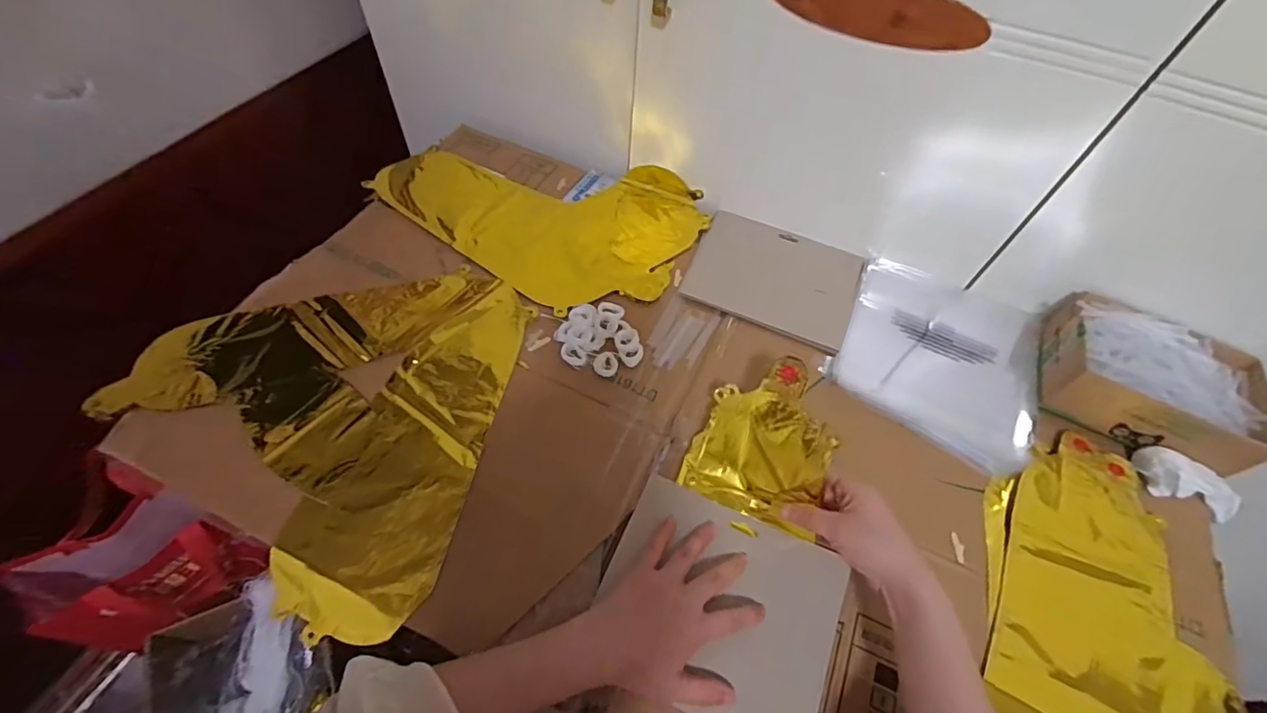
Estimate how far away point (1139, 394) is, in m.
0.524
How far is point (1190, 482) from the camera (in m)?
0.524
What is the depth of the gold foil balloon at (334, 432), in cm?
52.5
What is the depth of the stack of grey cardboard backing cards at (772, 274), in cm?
66.0
